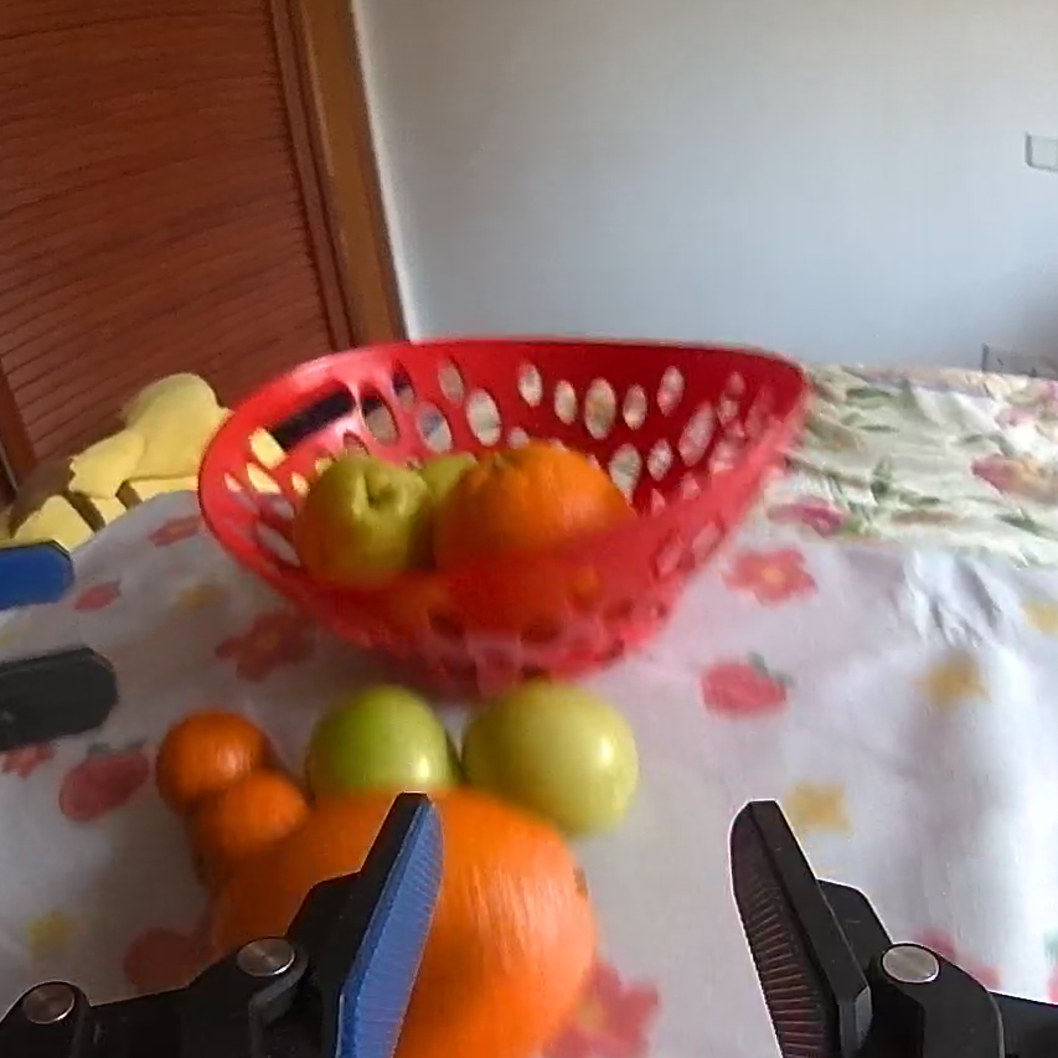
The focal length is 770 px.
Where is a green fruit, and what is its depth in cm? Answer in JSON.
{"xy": [553, 748], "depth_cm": 21.7}
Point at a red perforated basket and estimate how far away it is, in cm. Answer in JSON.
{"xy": [691, 429], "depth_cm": 35.3}
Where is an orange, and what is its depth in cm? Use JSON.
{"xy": [208, 748], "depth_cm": 23.5}
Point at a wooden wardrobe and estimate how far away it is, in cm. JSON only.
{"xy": [9, 244], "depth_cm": 66.0}
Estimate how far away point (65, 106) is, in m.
0.659
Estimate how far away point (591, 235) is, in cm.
200.3
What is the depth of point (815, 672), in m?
0.289
